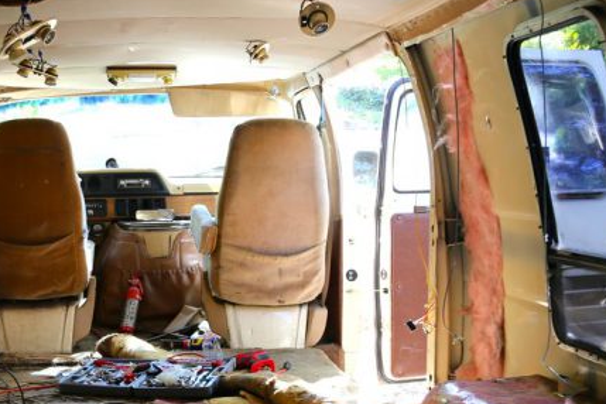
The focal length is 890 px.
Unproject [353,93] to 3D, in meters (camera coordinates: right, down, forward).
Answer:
(0.39, -0.87, 7.61)

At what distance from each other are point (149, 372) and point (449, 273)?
2106 mm

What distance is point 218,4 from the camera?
5.09m

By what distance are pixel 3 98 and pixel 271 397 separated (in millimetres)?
4591

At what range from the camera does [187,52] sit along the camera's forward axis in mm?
6751

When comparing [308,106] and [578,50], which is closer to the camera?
[578,50]

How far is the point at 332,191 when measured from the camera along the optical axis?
25.0 ft

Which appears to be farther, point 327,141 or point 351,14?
point 327,141

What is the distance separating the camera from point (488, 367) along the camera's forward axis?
17.0ft

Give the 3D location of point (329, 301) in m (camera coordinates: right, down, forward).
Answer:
(0.22, 0.85, 7.72)

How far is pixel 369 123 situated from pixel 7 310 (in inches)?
130

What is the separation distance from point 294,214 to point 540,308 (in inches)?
106

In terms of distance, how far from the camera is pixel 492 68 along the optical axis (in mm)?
4806

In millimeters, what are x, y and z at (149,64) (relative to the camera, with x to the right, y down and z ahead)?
(-1254, -1116, 7292)

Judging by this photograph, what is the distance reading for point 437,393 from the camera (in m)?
4.31

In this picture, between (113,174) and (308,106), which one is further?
(113,174)

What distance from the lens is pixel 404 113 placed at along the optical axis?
722 cm

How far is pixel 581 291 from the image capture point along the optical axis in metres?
4.34

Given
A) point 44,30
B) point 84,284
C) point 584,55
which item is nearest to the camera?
point 584,55

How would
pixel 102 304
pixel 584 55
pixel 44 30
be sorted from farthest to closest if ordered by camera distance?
1. pixel 102 304
2. pixel 44 30
3. pixel 584 55

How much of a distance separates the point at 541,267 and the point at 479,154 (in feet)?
2.58

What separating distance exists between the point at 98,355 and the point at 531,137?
3.71 metres

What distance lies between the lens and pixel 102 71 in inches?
297
